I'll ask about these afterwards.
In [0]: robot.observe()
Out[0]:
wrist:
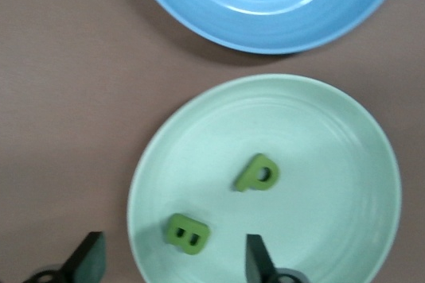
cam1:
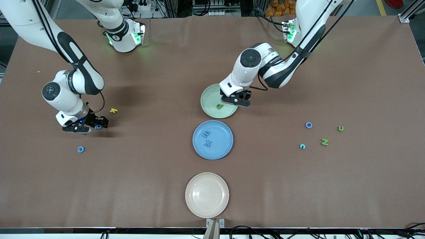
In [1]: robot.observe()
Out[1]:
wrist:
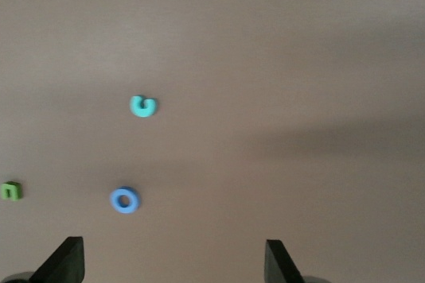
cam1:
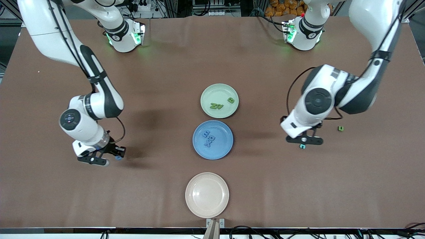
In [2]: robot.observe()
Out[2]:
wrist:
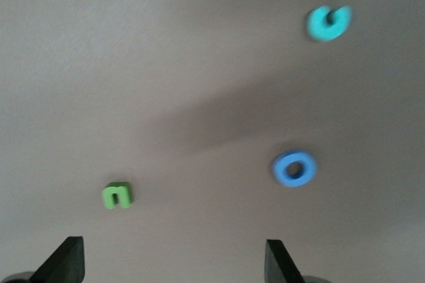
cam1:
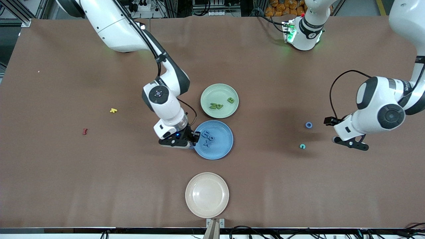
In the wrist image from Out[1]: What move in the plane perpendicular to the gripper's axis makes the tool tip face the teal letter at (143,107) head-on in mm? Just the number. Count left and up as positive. (45, 80)
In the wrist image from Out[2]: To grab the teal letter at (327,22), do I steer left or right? right
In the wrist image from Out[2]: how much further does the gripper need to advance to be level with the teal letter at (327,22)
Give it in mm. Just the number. 69
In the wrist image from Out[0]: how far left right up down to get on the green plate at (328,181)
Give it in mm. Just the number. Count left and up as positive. (-115, 21)
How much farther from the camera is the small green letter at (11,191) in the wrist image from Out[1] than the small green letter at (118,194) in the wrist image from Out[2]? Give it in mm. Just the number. 110
